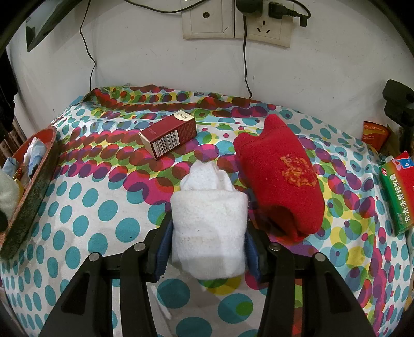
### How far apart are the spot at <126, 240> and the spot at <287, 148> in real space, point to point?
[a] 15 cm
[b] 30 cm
a

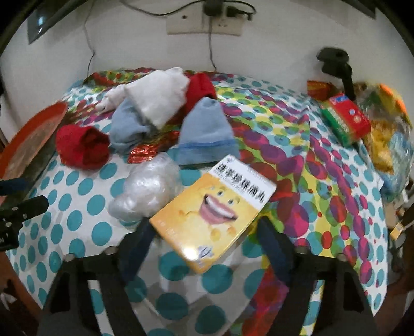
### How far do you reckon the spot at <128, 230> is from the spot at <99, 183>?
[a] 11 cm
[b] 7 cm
b

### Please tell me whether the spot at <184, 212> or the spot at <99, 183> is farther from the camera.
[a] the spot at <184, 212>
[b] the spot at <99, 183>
b

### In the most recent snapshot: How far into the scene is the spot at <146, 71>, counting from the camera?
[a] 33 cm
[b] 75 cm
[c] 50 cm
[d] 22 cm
a

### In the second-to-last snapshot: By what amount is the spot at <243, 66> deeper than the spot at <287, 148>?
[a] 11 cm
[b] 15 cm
a

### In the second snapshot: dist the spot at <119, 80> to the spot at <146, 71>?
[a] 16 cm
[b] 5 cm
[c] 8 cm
c

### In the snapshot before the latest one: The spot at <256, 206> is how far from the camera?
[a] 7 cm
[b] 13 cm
b

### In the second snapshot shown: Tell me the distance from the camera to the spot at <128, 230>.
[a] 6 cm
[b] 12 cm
b

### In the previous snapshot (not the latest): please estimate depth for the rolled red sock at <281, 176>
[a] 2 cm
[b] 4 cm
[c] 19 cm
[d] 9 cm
d

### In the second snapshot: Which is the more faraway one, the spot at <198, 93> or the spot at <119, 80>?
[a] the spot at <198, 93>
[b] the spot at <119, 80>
b

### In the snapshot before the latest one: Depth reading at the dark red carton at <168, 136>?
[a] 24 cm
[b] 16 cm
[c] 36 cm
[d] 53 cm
b

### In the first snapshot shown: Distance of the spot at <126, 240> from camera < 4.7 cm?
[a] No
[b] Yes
a

